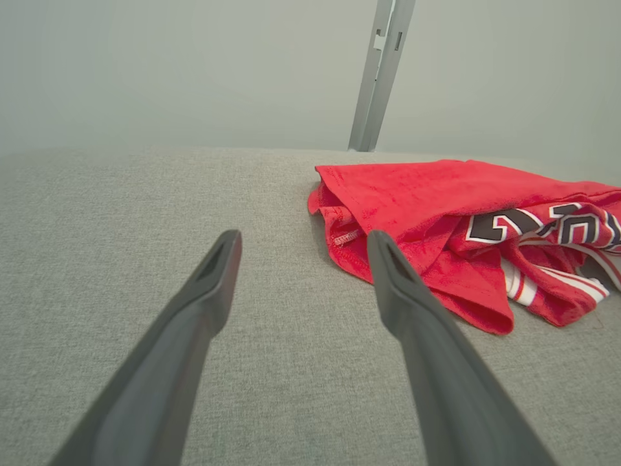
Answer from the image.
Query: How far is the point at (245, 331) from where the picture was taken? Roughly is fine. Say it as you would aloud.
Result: eight inches
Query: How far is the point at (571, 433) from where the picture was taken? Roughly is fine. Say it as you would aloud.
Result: eight inches
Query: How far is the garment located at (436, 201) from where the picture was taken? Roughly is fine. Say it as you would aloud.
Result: eleven inches
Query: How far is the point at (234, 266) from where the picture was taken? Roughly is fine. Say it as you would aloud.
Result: four inches
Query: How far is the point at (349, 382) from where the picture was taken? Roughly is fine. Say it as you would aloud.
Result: eight inches
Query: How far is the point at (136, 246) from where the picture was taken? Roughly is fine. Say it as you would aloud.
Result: ten inches
